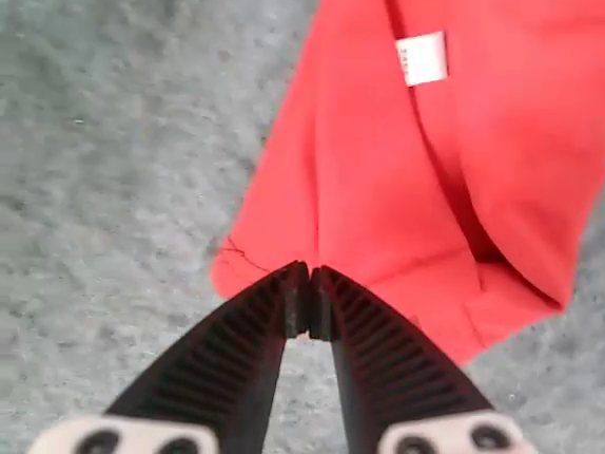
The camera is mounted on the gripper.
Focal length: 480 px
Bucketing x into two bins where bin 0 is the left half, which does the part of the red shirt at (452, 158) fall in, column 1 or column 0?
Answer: column 1
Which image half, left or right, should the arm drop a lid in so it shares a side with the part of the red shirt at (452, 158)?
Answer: right
